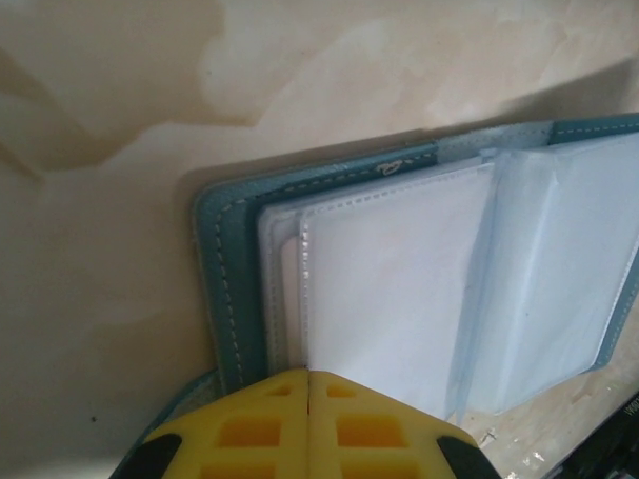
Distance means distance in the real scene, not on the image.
distance pixel (111,208) and pixel (281,230)
Answer in a sentence.
It's about 2.9 centimetres.

distance from pixel (158,66) to pixel (138,442)? Tell me briefly.
About 7.3 centimetres apart.

From the camera, how far is pixel (158,66)? Answer in a sentence.
I'd estimate 6.1 centimetres.

Where along the depth axis is pixel (82,200), counting from the camera? Answer in a sentence.
It's about 6.2 centimetres away.

What's the range from the camera to pixel (471,363)? Answer in a sentence.
The camera is 13.5 centimetres from pixel (471,363).

Tell me the distance between the camera and pixel (278,314). Answer in a sentence.
That's 8.4 centimetres.

